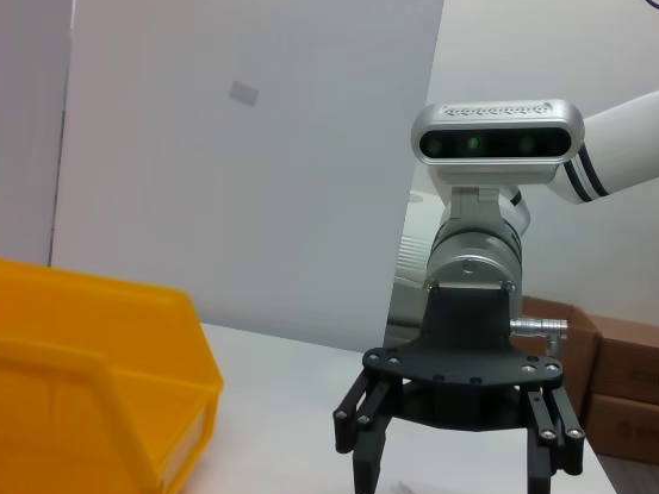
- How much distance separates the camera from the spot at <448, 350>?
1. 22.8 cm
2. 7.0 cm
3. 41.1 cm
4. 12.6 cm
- 3. 41.1 cm
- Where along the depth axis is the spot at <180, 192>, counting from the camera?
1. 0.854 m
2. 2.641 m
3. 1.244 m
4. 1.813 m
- 1. 0.854 m
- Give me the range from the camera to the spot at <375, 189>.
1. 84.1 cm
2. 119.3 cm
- 1. 84.1 cm
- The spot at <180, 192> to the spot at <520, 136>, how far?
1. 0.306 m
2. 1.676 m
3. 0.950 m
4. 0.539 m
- 4. 0.539 m
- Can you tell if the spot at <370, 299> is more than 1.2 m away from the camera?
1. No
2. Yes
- 1. No
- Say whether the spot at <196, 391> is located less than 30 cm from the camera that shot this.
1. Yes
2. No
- 2. No
